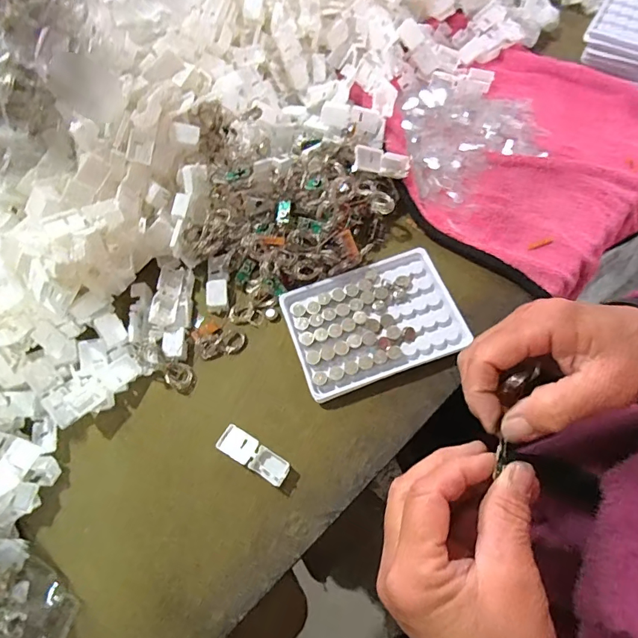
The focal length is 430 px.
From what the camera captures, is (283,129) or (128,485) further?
(283,129)

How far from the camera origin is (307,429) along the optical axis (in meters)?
0.319

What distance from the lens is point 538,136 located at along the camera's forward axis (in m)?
0.413

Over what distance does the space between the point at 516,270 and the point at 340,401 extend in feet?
0.597

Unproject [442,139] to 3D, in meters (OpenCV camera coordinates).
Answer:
(0.121, -0.175, 0.418)

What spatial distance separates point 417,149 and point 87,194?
0.292 metres

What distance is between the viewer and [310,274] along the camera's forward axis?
36.0cm

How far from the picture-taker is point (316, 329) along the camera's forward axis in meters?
0.337

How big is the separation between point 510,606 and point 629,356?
143 millimetres

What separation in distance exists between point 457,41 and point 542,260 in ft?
0.916

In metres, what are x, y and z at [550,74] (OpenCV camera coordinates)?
(0.238, -0.251, 0.441)

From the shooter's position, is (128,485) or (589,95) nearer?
(128,485)

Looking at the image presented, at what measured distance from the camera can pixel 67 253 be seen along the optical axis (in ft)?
1.012

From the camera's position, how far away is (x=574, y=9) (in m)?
0.492

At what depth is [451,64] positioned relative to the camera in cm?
45.3

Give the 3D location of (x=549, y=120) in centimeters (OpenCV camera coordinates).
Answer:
(22.8, -19.7, 42.5)

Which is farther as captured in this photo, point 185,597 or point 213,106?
point 213,106

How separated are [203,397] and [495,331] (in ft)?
0.715

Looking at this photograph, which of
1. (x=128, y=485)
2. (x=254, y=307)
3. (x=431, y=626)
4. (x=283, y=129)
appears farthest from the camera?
(x=283, y=129)

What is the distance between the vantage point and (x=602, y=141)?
0.409 meters

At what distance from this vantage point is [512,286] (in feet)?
1.168

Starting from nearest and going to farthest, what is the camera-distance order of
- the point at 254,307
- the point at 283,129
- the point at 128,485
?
the point at 128,485 → the point at 254,307 → the point at 283,129

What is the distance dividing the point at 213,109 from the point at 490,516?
1.227 feet
